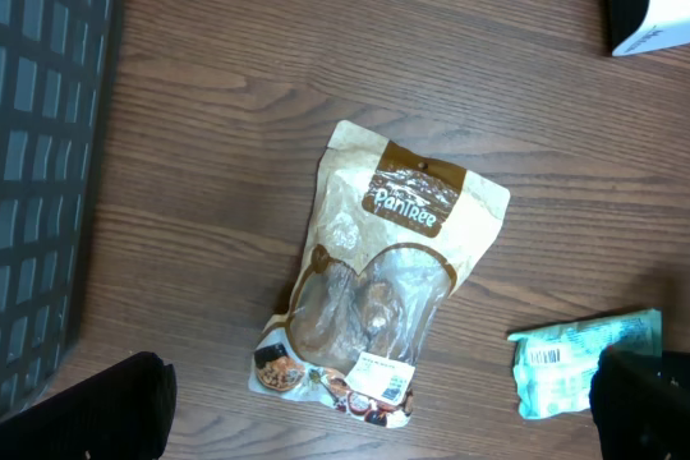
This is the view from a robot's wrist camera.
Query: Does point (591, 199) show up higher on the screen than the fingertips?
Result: Yes.
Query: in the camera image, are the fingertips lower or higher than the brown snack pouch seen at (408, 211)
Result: Lower.
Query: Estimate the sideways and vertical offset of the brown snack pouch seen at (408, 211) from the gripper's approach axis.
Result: 3.2 centimeters to the right, then 6.0 centimeters down.
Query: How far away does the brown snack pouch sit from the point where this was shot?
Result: 33.3 centimeters.
